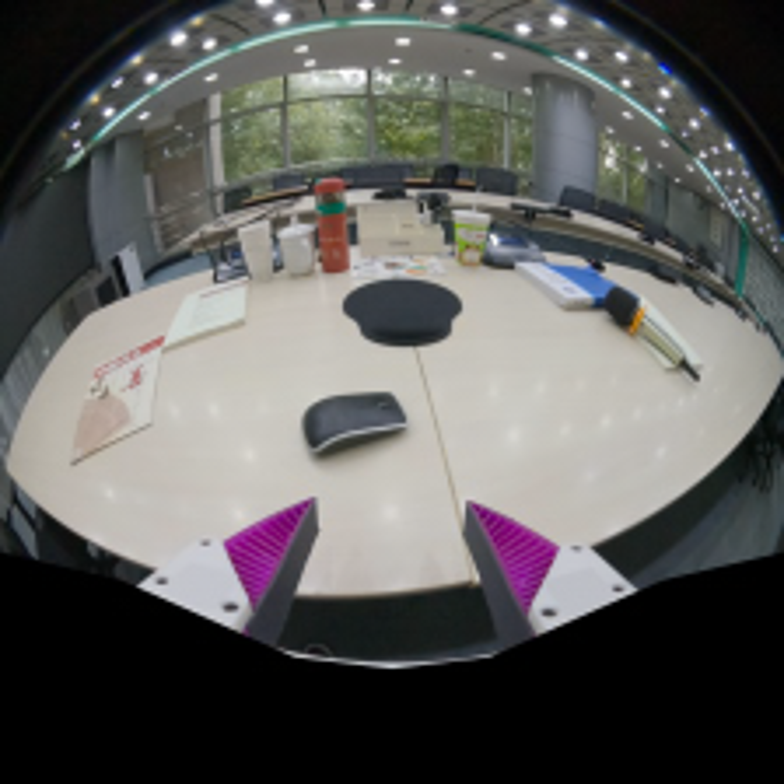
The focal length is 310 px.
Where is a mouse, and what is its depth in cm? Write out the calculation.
Pixel: (330, 425)
Edge pixels: (307, 432), (397, 403)
Size in pixels = √((397 − 307)² + (432 − 403)²) = 95 px
True size ≈ 9.8 cm
Depth = focal length × true size / size in pixels = 310 × 9.8 / 95 = 32.0 cm
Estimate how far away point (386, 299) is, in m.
0.538
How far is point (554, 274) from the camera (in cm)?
62.2
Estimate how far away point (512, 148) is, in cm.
390.8
